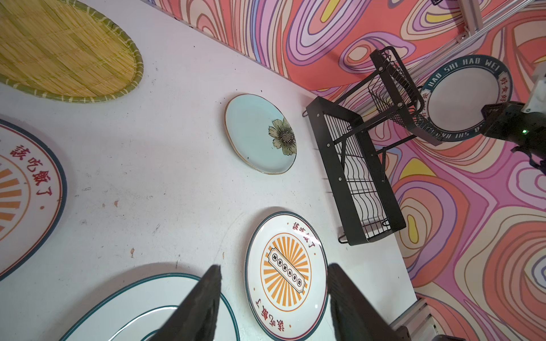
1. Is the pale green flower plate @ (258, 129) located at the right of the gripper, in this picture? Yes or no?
No.
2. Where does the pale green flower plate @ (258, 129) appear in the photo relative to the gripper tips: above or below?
Above.
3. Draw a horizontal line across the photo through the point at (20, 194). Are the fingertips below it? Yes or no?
Yes.
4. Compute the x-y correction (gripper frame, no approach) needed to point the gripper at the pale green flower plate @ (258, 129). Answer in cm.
3.7 centimetres left and 4.4 centimetres down.
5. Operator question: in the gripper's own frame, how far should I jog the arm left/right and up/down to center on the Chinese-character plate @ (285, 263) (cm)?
2.2 centimetres right and 23.1 centimetres down.
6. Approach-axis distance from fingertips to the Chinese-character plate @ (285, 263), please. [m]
0.187 metres.
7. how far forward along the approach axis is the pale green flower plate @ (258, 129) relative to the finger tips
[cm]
39.2 centimetres.
